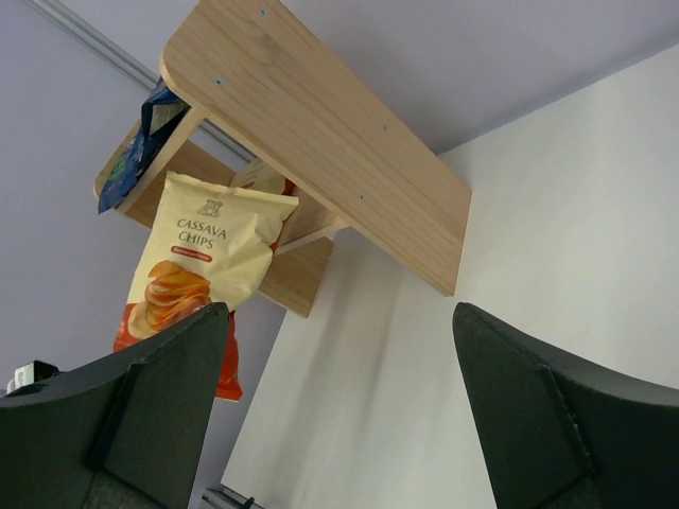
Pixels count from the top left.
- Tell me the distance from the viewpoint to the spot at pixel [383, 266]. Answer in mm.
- 788 mm
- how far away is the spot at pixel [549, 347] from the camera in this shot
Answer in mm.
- 100 mm
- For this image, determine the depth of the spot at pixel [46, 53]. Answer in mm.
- 806 mm
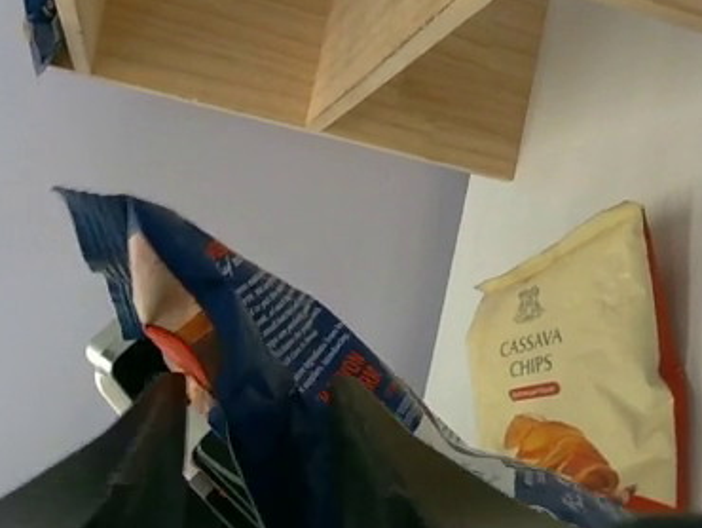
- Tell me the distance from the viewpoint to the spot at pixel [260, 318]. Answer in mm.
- 144 mm
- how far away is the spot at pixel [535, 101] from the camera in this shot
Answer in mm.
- 744 mm
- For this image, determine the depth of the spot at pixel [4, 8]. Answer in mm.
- 753 mm
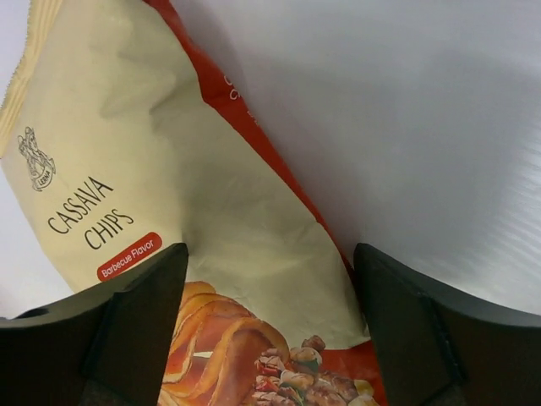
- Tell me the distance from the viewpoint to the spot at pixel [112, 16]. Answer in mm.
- 120 mm
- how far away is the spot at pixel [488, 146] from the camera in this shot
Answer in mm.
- 114 mm
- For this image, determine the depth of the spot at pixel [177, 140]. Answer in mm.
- 127 mm
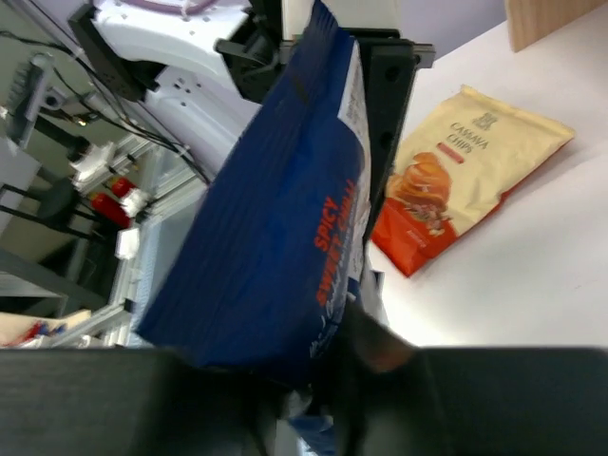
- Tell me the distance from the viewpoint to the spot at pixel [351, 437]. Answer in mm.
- 67 mm
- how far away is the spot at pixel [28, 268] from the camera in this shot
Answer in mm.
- 2000 mm
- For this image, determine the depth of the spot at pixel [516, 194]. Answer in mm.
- 496 mm
